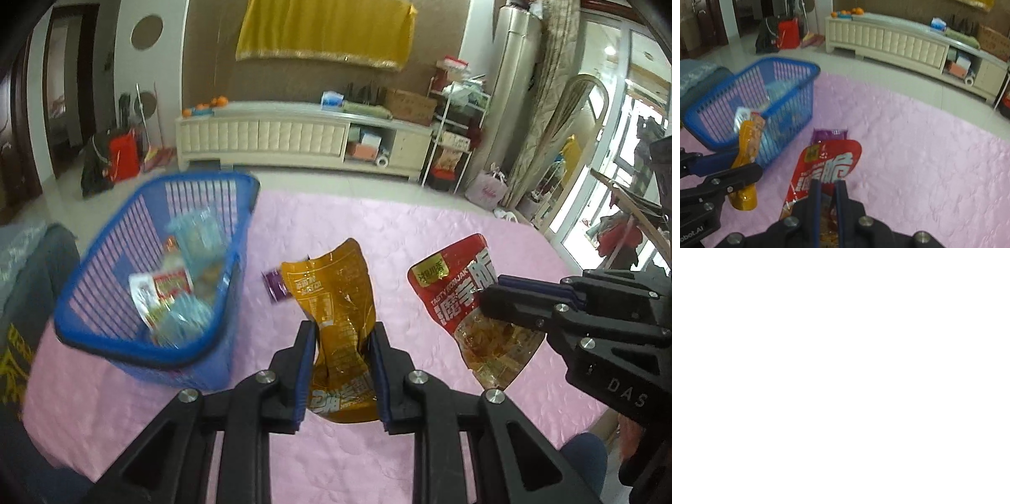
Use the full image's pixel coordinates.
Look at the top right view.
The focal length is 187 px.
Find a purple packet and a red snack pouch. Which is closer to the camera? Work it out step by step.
Purple packet: pixel (829, 134), depth ≈ 38.1 cm
Red snack pouch: pixel (829, 164), depth ≈ 14.5 cm
Depths: 14.5 < 38.1
Closer: red snack pouch
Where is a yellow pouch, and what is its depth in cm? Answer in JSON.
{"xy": [747, 143], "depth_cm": 13.9}
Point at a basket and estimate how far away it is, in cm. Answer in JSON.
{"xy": [792, 73], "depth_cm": 39.0}
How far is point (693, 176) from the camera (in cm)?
31.9
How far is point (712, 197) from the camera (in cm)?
10.3
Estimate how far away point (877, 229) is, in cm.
7.2
